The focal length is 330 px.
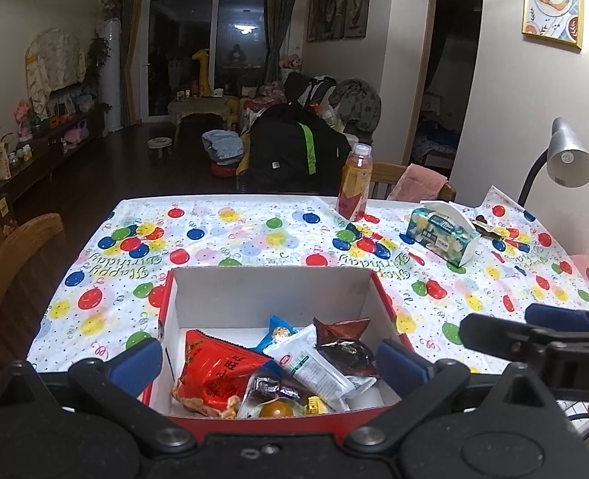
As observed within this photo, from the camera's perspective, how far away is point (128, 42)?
376.1 centimetres

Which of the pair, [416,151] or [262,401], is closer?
[262,401]

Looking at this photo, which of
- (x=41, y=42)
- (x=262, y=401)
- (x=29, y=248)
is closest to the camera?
(x=262, y=401)

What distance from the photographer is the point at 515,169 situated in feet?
3.435

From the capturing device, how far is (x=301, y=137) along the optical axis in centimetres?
211.2

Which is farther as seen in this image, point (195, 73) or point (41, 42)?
point (195, 73)

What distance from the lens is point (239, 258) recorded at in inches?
24.52

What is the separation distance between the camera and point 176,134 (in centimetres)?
333.4

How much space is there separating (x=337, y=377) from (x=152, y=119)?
5.261m

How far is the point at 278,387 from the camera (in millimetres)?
366

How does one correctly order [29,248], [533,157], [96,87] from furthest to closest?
[96,87], [533,157], [29,248]

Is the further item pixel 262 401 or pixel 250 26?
pixel 250 26

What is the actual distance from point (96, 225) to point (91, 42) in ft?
10.782

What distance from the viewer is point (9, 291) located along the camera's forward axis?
0.515 metres

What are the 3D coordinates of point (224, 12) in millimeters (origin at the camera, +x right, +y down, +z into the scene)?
(-970, -3420, 4027)

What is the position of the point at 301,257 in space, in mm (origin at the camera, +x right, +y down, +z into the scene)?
(13, 36, 646)

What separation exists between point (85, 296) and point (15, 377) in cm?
49.8

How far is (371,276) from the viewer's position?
1.481ft

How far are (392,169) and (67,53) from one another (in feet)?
12.843

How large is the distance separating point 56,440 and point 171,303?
35.2cm

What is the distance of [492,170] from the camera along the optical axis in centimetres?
117.9

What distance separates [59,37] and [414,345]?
4.252 m

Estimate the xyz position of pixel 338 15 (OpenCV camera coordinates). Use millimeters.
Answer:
(486, -2299, 2815)
